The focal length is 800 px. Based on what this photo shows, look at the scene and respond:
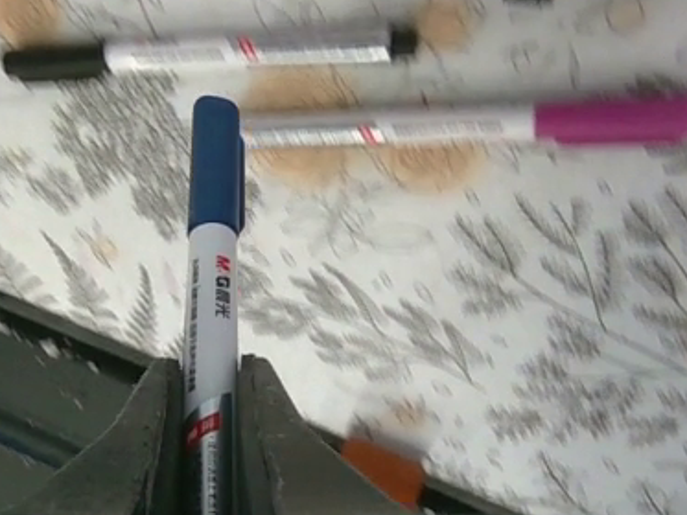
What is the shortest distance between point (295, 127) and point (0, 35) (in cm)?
11.5

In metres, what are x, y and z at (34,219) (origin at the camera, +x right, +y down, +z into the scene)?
(-0.121, -0.015, 0.298)

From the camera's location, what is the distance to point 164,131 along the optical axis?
272 mm

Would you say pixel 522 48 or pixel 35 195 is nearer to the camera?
pixel 522 48

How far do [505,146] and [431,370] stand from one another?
0.273 feet

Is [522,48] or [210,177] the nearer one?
[210,177]

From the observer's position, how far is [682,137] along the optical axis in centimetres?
23.3

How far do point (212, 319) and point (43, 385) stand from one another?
21.8cm

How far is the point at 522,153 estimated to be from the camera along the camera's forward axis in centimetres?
24.9

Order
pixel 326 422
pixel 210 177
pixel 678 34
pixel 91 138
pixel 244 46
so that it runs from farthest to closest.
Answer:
pixel 326 422, pixel 91 138, pixel 244 46, pixel 678 34, pixel 210 177

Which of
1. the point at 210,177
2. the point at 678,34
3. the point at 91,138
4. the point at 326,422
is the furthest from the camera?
the point at 326,422

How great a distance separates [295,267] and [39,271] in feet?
0.354

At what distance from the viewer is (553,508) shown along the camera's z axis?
296 millimetres

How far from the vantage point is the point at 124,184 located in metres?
0.284

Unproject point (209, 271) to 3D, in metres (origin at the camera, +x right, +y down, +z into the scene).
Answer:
(-0.026, 0.003, 0.153)

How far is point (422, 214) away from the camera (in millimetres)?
264

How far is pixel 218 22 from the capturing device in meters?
0.254

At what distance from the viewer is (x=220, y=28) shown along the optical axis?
0.255 metres

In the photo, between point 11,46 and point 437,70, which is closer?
point 437,70

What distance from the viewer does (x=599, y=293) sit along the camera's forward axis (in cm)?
26.2

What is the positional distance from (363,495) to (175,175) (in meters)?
0.209

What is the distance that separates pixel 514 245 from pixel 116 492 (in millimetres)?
199

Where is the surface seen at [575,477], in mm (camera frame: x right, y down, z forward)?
(79, 76, 289)
